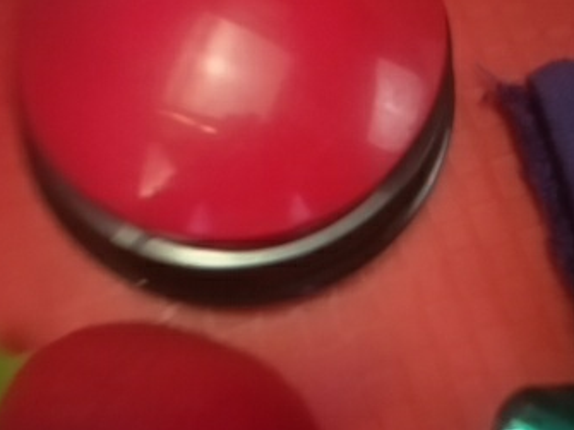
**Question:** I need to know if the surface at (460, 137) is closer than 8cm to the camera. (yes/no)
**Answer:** no

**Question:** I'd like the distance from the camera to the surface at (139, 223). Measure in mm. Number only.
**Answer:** 91

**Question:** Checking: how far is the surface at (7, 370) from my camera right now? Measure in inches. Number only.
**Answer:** 3.8

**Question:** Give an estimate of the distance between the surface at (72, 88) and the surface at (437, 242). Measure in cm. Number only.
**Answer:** 7.8

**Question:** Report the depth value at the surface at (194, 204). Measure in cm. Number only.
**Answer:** 8.9

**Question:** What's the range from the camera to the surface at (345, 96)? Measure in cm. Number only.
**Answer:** 9.2

